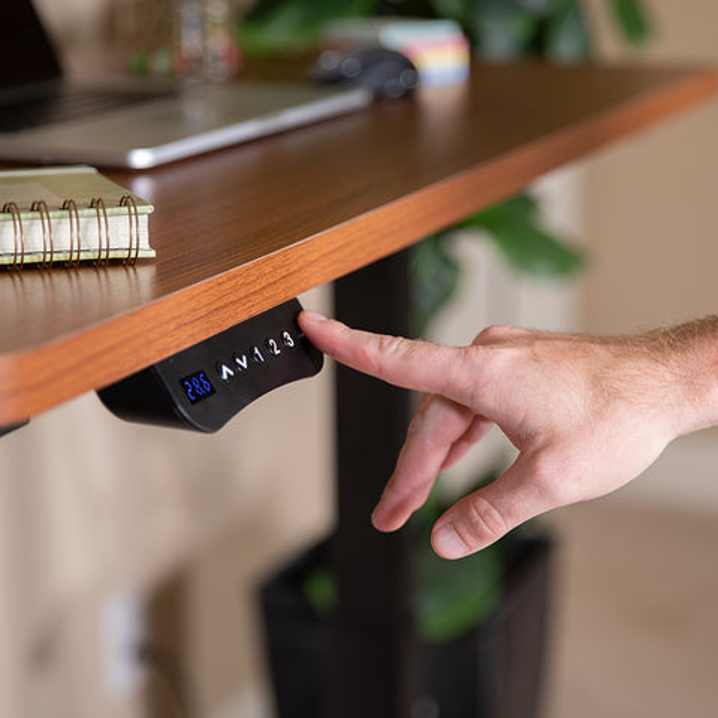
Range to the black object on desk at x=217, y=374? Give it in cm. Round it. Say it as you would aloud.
ninety-one centimetres

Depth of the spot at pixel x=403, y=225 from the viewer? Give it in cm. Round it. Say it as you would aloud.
one hundred two centimetres

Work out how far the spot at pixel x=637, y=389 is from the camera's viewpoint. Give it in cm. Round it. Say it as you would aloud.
ninety-seven centimetres

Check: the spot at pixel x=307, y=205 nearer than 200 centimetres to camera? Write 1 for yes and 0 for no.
1

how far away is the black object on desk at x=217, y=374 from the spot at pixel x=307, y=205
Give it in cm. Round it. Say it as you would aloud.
thirteen centimetres

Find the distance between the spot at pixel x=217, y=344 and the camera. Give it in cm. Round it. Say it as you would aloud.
ninety-two centimetres

